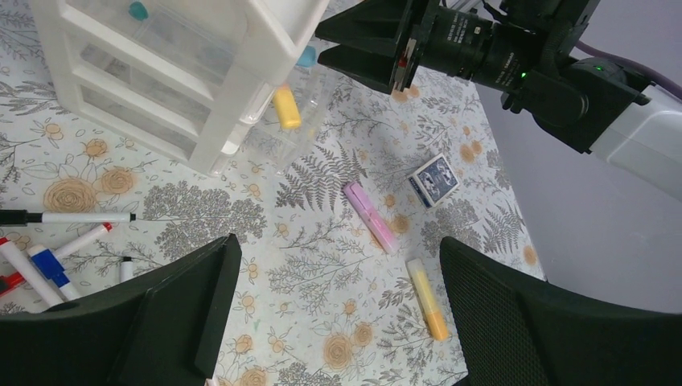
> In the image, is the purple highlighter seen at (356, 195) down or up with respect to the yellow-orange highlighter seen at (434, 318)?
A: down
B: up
B
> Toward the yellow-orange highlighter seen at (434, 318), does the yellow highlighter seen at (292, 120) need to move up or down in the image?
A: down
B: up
A
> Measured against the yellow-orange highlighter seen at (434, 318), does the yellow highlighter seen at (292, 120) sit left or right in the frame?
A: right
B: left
B
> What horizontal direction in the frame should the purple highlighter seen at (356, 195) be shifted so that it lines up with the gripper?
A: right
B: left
B
